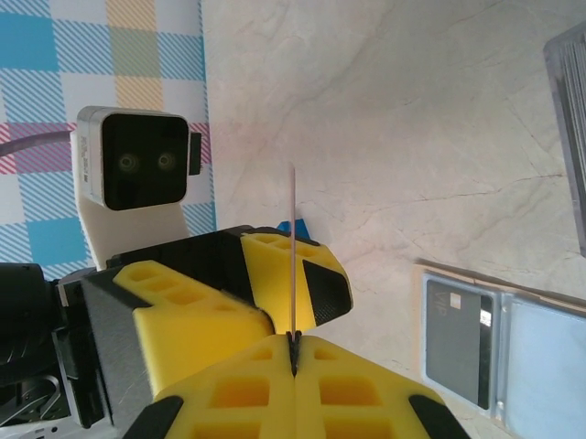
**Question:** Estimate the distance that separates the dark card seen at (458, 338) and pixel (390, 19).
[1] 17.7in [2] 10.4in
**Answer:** [2]

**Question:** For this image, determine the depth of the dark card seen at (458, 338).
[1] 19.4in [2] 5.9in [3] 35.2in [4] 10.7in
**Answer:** [4]

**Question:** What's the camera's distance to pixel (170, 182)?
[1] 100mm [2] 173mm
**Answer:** [2]

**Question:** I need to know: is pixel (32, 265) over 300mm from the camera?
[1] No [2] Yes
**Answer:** [1]

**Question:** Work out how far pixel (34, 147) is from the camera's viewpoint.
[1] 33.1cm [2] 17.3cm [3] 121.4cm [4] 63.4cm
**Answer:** [4]

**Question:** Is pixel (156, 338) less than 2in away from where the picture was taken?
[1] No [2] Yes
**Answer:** [1]

